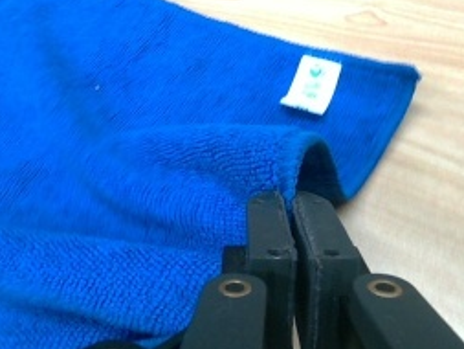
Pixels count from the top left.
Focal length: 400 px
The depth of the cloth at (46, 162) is 7.7 inches.
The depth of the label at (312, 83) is 7.4 inches.
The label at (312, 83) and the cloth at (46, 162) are 5.3 inches apart.
